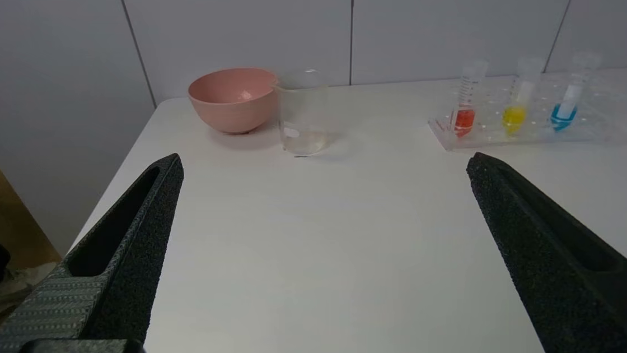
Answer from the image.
closer one? the spot at x=379, y=20 / the spot at x=235, y=209
[A] the spot at x=235, y=209 [B] the spot at x=379, y=20
Answer: [A]
Now find how far the spot at x=235, y=209 is from the spot at x=192, y=145.
[A] 30.3 cm [B] 10.2 cm [C] 17.6 cm
Answer: [C]
How far does the camera sit from the spot at x=192, y=145?
[A] 22.6 cm [B] 35.8 cm [C] 14.3 cm [D] 56.5 cm
Answer: [D]
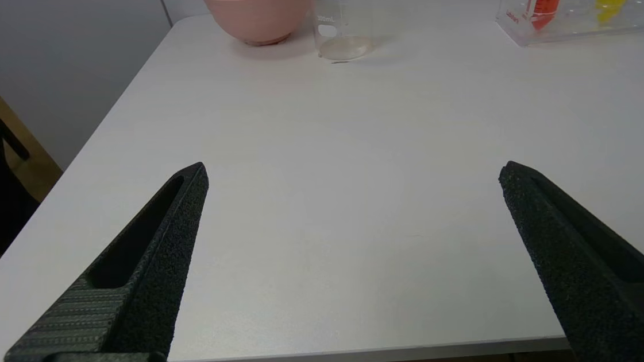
closer one? the spot at x=159, y=150 / the spot at x=77, y=320
[A] the spot at x=77, y=320 [B] the spot at x=159, y=150
Answer: [A]
Now find how far the spot at x=531, y=86 is from the spot at x=358, y=245.
[A] 76.5 cm [B] 44.1 cm [C] 25.4 cm
Answer: [C]
How far does the camera sit from the spot at x=138, y=290?
[A] 1.7 cm [B] 2.8 cm [C] 4.5 cm [D] 7.3 cm
Answer: [D]
